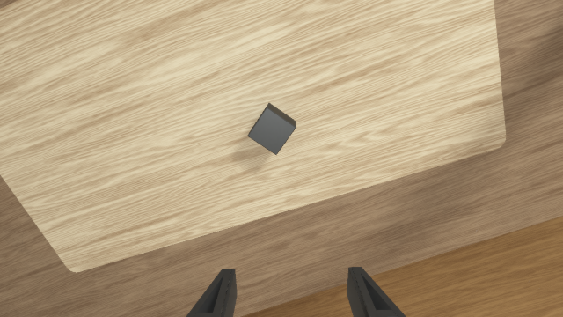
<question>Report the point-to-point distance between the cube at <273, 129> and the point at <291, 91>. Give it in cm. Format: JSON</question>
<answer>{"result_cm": 6.3}</answer>
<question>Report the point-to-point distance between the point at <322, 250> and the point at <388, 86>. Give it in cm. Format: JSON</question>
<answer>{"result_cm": 26.0}</answer>
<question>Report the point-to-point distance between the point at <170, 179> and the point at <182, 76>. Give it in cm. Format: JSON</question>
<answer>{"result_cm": 14.7}</answer>
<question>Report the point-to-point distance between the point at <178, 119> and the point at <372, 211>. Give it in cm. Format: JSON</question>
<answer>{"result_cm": 30.7}</answer>
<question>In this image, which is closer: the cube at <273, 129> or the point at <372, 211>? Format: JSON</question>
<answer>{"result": "cube at <273, 129>"}</answer>
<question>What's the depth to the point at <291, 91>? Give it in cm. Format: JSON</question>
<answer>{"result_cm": 35.0}</answer>
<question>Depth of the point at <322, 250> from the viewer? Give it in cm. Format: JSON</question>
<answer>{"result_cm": 42.7}</answer>
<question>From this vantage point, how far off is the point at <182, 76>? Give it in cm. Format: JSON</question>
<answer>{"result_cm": 34.7}</answer>
